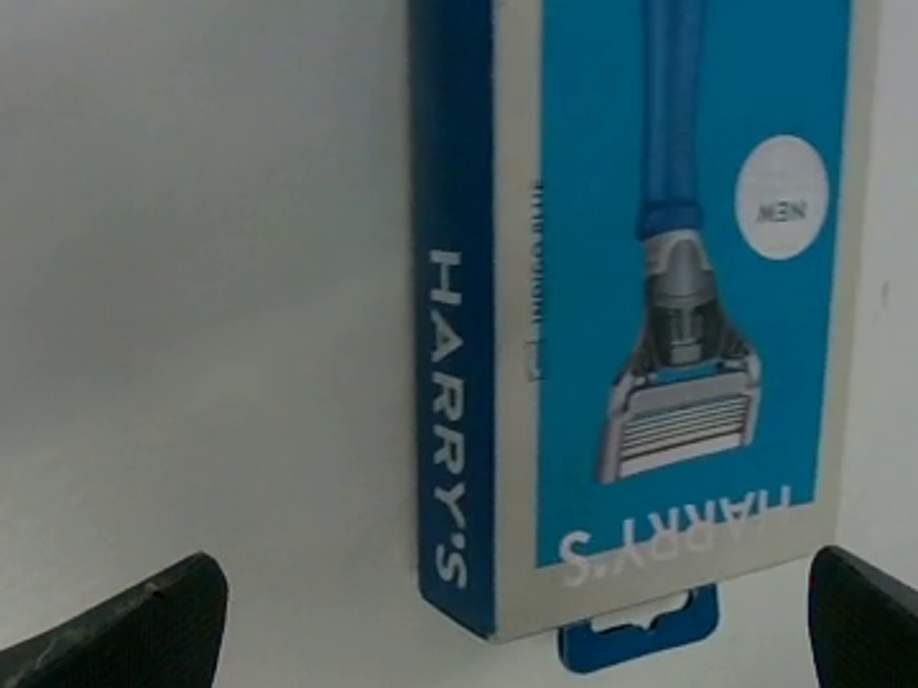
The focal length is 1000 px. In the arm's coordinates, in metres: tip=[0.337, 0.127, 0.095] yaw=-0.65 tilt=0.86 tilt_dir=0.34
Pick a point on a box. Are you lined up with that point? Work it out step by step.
Box: at (646, 3)
Spot straight below the gripper: (294, 467)
Offset right in the picture ≈ 0.063 m
Offset up in the picture ≈ 0.097 m
Picture right, in the arm's axes = (cos(yaw), sin(yaw)) = (cos(-0.65), sin(-0.65)) = (0.796, -0.605)
Picture up, in the arm's axes = (-sin(yaw), cos(yaw)) = (0.605, 0.796)
Move = offset right × picture right + offset up × picture up = 0.063 × (0.796, -0.605) + 0.097 × (0.605, 0.796) = (0.109, 0.039) m
New position = tip + move = (0.337, 0.127) + (0.109, 0.039) = (0.446, 0.166) m
Distance to move = √(0.109² + 0.039²) = 0.116 m
Lined up (within 0.02 m)? 0.116 ≥ 0.02, so no
